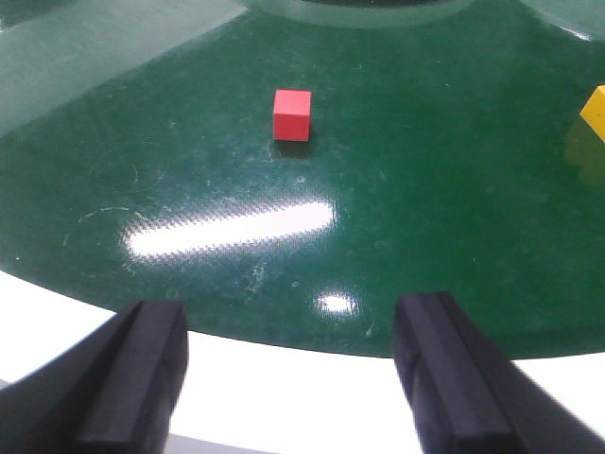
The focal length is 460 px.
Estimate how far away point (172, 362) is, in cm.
10.0
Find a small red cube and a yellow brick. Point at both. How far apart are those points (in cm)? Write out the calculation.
Small red cube: pixel (293, 103), depth ~ 44.3 cm
Yellow brick: pixel (593, 113), depth ~ 47.2 cm
Gap in the image plane ~ 30.2 cm
Depth gap = 47.2 - 44.3 = 2.9 cm
Straight-line distance = sqrt(gap in the image plane**2 + depth gap**2) = sqrt(30.2**2 + 2.9**2) = 30.3 cm
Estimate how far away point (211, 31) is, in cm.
57.2
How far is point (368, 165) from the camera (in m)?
0.440
